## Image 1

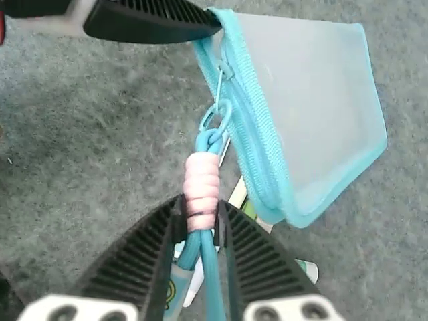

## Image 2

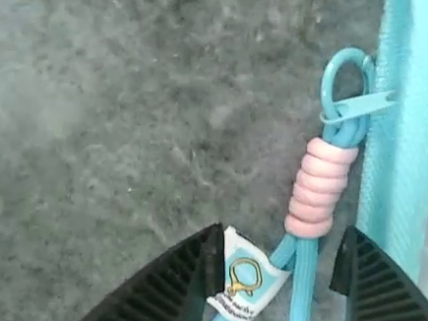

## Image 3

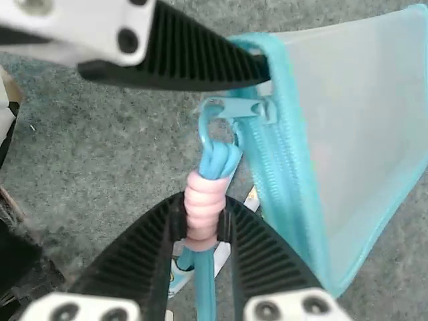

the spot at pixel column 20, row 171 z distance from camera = 23.0 cm
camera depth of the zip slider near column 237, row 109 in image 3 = 12.6 cm
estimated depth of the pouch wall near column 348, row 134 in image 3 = 24.1 cm
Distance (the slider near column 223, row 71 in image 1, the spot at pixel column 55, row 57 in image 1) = 16.0 cm
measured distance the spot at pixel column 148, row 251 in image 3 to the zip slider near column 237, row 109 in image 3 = 6.6 cm
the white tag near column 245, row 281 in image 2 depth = 15.2 cm
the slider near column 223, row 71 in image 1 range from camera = 17.2 cm
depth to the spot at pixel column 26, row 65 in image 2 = 14.0 cm
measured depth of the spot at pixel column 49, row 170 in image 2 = 15.1 cm
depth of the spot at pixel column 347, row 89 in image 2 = 13.2 cm
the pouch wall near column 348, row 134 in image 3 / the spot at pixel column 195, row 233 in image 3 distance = 17.0 cm
